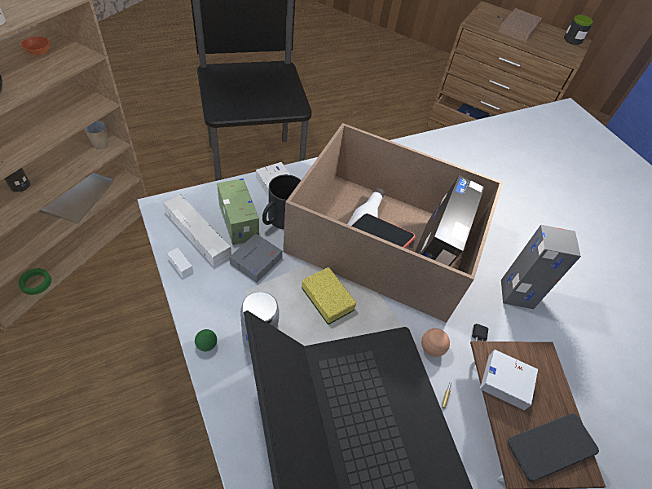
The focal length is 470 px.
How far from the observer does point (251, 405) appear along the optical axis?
34.00 inches

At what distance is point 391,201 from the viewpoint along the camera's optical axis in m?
1.220

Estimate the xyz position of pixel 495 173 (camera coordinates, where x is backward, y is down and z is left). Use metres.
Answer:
(-1.337, -0.204, -0.484)

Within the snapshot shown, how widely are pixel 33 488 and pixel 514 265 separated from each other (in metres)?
1.526

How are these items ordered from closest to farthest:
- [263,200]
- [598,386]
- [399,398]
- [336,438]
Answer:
[336,438], [399,398], [598,386], [263,200]

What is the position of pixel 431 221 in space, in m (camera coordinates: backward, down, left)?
(-1.103, -0.055, -0.249)

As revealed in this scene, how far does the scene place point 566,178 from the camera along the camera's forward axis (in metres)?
1.356

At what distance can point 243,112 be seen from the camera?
1.895 m

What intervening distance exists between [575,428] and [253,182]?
0.886 metres

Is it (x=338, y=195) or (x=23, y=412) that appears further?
(x=23, y=412)

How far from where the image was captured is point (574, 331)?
3.400ft

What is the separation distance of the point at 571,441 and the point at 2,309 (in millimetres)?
1890

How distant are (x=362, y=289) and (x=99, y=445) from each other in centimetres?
108.3

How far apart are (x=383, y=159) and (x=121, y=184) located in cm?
126.8

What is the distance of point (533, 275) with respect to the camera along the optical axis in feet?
3.172

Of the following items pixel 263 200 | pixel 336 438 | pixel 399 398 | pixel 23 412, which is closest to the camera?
pixel 336 438

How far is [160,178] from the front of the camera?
2.248 meters

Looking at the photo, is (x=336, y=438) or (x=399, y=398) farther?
(x=399, y=398)

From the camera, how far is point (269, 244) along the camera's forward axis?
106.0 centimetres

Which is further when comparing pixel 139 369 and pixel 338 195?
pixel 139 369

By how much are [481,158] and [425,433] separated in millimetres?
838

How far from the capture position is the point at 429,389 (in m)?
0.904

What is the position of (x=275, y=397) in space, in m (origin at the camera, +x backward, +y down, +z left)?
(-0.717, 0.235, 0.078)
